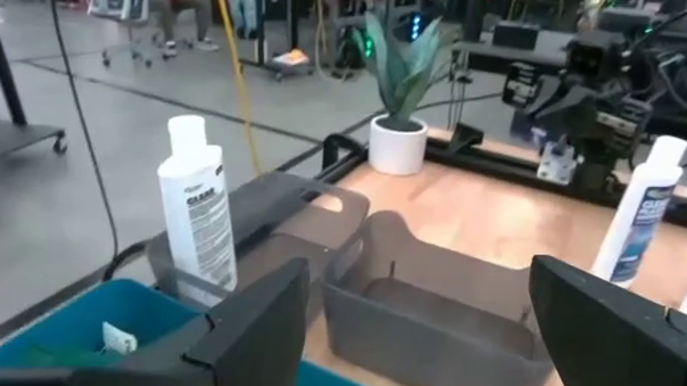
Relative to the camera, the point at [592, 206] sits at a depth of 63.9 cm.
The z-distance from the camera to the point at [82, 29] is 531.8 cm.
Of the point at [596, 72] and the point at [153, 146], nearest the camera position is the point at [596, 72].
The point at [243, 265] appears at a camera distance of 48.0 cm.
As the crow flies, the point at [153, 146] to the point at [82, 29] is 350.7 cm.
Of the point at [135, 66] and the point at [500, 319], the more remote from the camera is the point at [135, 66].
